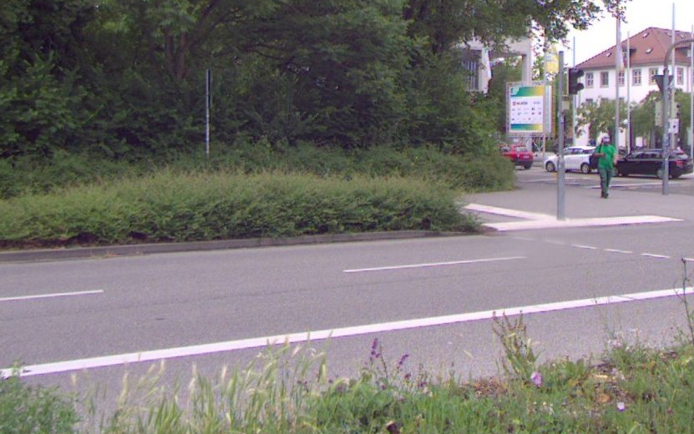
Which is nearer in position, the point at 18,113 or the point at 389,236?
the point at 389,236

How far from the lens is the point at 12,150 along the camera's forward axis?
1805 centimetres

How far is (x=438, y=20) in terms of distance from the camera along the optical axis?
110ft

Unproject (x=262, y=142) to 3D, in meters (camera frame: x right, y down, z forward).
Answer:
(-2.21, -1.88, 21.31)

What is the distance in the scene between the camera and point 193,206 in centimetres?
1264

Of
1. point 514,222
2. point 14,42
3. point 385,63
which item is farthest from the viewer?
point 385,63

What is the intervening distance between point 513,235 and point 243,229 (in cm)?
441

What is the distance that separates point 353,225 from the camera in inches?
560

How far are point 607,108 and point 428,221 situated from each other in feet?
197

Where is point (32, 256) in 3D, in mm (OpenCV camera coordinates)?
(-4125, 496, 10789)

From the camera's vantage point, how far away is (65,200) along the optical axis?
12.0m

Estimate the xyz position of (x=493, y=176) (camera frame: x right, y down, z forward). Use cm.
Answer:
(453, -123, 2558)

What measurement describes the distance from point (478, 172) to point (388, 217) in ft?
35.1

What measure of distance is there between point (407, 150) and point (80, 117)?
361 inches

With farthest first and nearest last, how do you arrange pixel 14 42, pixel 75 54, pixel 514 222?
1. pixel 75 54
2. pixel 14 42
3. pixel 514 222

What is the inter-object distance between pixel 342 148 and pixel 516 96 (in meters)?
34.9

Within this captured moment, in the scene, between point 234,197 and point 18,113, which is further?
point 18,113

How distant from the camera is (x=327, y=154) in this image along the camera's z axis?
21.4 m

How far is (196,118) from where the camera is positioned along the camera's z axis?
20589 mm

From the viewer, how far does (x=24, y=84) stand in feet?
63.5

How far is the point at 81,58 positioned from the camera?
2101 centimetres

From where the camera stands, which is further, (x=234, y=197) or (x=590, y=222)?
(x=590, y=222)

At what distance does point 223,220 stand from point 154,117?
889cm
